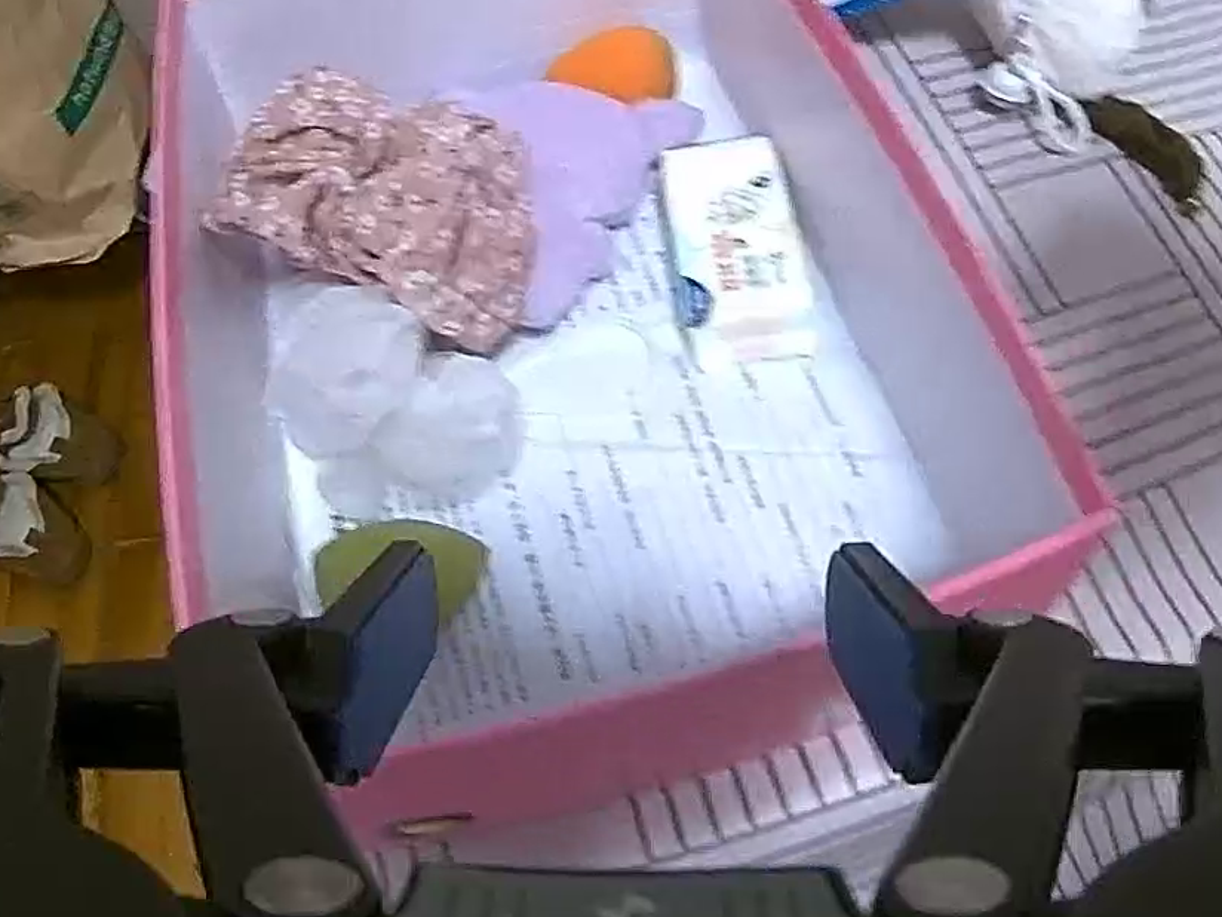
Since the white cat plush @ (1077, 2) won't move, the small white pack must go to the right in the image to meet it.
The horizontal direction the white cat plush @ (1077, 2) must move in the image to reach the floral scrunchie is left.
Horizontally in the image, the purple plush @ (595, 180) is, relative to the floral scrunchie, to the right.
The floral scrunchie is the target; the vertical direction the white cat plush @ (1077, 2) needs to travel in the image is down.
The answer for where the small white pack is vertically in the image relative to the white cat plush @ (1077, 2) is down.
